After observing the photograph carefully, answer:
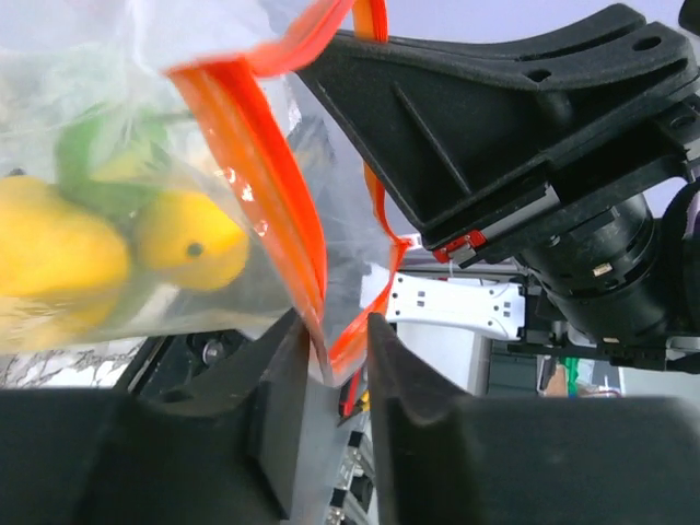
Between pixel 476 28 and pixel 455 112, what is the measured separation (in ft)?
1.49

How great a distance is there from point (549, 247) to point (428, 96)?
0.08 meters

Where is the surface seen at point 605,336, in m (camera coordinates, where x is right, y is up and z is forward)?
(0.133, -0.036, 0.223)

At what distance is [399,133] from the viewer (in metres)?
0.16

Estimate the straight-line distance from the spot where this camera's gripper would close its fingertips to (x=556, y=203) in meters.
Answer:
0.09

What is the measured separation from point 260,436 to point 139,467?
0.04 meters

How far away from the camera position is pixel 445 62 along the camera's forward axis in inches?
5.45

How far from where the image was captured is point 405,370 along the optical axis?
90 millimetres

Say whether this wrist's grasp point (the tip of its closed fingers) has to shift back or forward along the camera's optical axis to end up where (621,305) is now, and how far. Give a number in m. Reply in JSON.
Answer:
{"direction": "forward", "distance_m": 0.053}

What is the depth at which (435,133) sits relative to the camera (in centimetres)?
15.2

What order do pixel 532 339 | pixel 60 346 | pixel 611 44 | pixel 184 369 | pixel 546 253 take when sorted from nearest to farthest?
pixel 611 44
pixel 546 253
pixel 60 346
pixel 184 369
pixel 532 339

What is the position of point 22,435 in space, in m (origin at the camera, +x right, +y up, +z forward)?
(-0.025, -0.013, 0.033)

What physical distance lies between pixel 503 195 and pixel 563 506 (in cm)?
14.1

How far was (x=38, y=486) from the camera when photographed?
3.1 cm

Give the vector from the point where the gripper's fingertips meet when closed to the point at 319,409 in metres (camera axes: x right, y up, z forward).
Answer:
(-0.048, -0.214, 0.552)

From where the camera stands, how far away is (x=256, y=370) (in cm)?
9.0

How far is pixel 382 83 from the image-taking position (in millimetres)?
146

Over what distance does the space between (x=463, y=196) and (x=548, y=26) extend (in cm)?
45.6

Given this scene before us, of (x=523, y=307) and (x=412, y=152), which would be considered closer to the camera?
(x=412, y=152)

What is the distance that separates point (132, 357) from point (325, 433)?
1.431 ft

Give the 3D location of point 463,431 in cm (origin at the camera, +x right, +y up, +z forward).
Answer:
(0.8, -1.3, 3.3)

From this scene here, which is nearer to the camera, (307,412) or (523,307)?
(523,307)

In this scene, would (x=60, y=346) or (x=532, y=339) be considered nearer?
(x=60, y=346)

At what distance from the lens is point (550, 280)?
201mm

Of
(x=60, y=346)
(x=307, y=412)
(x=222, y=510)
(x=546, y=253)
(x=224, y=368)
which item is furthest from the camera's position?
(x=307, y=412)

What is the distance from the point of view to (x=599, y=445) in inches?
1.27

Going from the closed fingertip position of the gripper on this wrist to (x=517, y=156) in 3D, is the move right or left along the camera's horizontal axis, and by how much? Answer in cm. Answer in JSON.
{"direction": "right", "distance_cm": 6.5}
